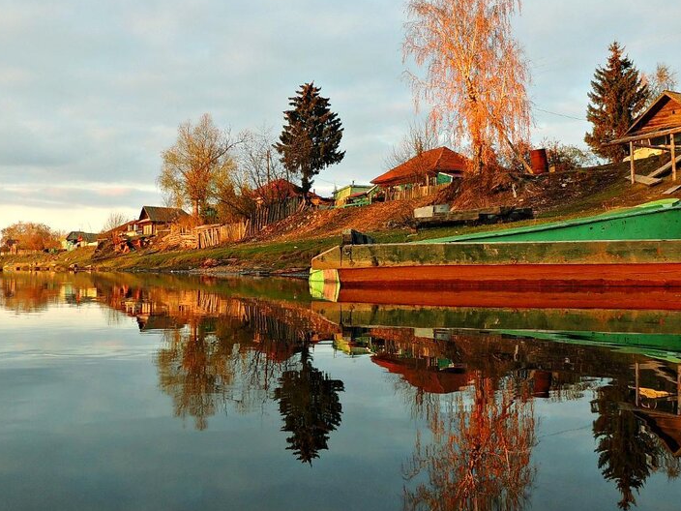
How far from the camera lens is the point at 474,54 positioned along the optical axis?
3075 cm

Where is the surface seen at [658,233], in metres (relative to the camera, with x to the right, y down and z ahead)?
(7.53, -0.52, 14.83)

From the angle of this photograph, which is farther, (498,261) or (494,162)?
(494,162)

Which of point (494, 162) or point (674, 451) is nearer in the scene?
point (674, 451)

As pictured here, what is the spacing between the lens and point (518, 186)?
33.4 metres

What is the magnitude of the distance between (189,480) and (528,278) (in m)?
14.0

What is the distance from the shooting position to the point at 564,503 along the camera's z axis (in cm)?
280

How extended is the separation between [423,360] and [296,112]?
173ft

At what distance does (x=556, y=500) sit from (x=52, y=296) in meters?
20.1

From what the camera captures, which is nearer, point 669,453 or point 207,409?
point 669,453

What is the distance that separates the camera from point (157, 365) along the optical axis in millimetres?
6819

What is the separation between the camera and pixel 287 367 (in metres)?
6.73

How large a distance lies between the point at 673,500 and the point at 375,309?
1086cm

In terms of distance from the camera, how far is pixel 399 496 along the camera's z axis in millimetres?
2952

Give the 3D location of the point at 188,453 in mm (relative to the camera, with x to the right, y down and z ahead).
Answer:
(-883, 1149, 3686)

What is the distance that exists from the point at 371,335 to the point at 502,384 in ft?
13.2

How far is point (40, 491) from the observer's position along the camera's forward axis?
309cm

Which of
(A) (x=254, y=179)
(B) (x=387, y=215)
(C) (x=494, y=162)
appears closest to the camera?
(C) (x=494, y=162)

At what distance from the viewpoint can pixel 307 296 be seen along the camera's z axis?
59.4 feet

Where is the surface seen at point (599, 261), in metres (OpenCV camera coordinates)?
(6.22, 0.15, 15.07)

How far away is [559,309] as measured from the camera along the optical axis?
1231 centimetres

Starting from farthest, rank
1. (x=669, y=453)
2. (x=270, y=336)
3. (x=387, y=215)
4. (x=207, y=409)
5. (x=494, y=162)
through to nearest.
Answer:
(x=387, y=215), (x=494, y=162), (x=270, y=336), (x=207, y=409), (x=669, y=453)

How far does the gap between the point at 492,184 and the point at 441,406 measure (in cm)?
3037
